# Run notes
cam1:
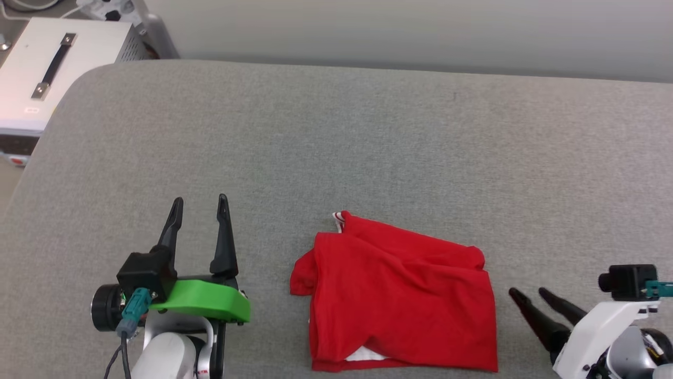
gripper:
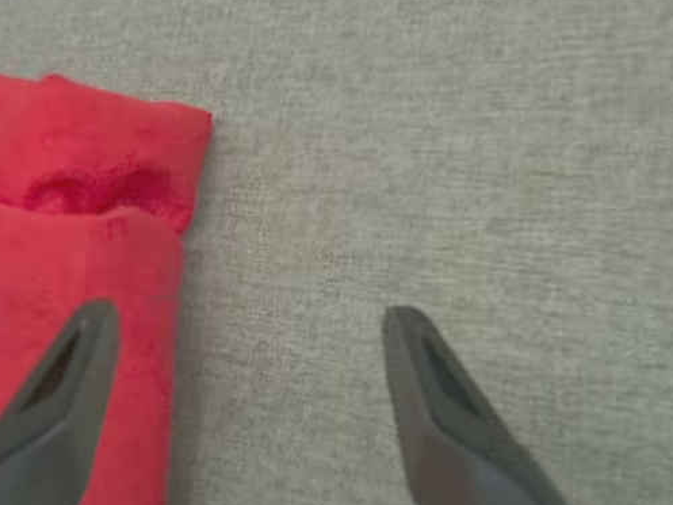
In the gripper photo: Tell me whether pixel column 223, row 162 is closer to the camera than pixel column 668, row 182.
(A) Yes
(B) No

(B) No

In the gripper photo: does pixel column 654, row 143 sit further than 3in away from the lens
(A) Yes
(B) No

(A) Yes

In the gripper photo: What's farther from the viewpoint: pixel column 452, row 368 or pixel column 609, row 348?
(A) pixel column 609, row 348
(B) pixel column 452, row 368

(A) pixel column 609, row 348

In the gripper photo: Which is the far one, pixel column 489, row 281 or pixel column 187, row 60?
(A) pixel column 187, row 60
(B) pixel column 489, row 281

(A) pixel column 187, row 60

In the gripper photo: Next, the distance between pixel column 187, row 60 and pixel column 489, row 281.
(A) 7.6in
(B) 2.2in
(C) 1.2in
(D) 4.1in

(D) 4.1in

